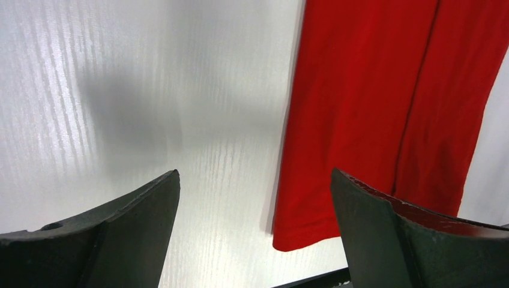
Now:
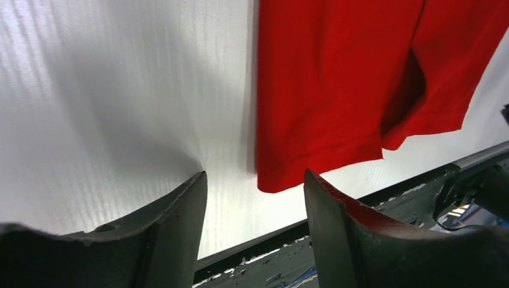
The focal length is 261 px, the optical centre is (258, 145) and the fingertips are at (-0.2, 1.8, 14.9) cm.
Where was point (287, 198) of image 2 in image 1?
[296, 259]
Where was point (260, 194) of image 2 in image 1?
[274, 253]
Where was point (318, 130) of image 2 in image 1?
[324, 205]
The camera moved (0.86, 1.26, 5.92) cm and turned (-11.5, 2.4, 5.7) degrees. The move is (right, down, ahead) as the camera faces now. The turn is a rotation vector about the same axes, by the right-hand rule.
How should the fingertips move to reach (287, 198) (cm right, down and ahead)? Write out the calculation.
Match in image 1: (296, 259)
Lens distortion: small
Without the rotation = (296, 259) rotated by (11.5, -2.4, -5.7) degrees = (291, 197)
Disparity in x = 291 - 287 = 4 px, too small to triangulate
Depth by eye ≈ 20.0 cm
Right of the camera = (x - centre x) * depth / focal length = (287 - 258) * 20.0 / 261 = 2.2 cm
Down from the camera = (y - centre y) * depth / focal length = (198 - 145) * 20.0 / 261 = 4.1 cm
Offset = (right, down, depth) - fingertips = (2.2, 4.1, 20.0) - (-0.2, 1.8, 14.9) = (2.4, 2.3, 5.1) cm
Between the fingers? no
